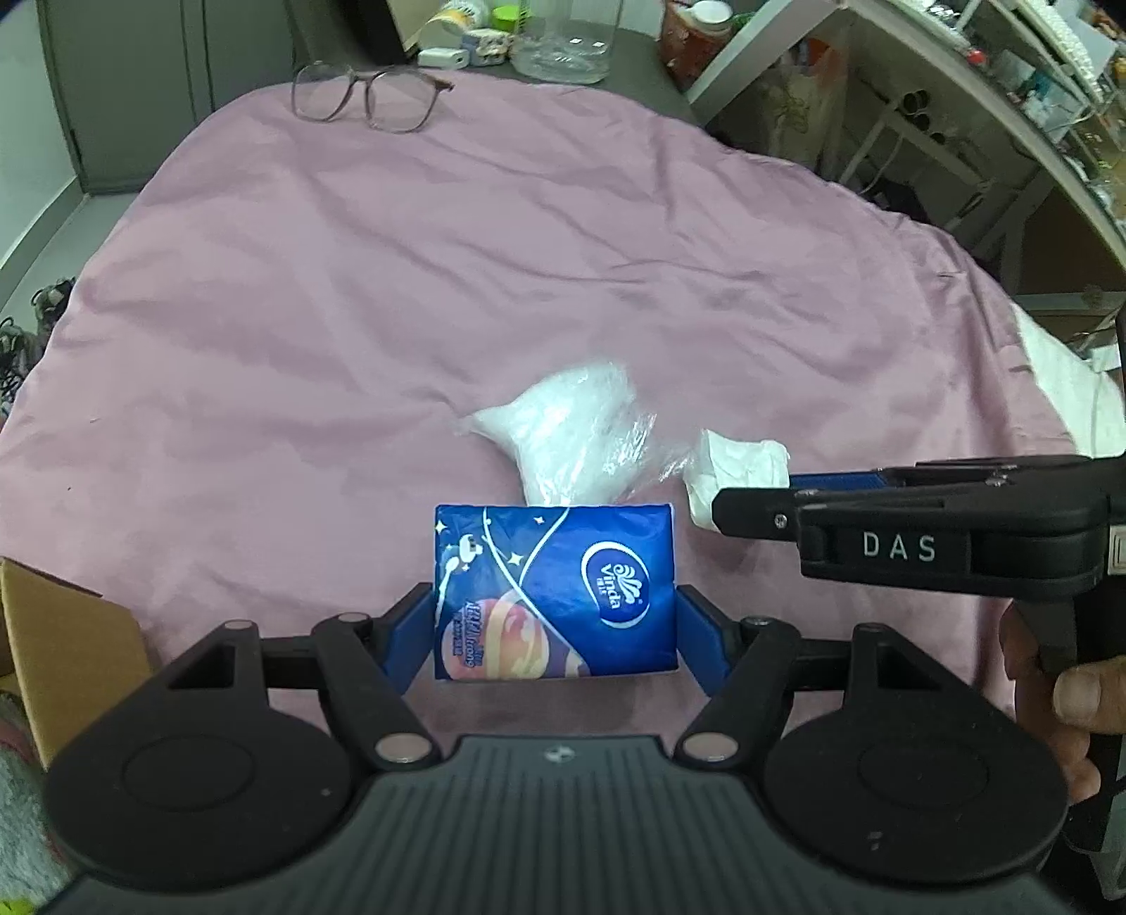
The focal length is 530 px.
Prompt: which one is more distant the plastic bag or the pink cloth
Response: The pink cloth

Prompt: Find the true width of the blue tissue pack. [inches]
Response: 2.6 inches

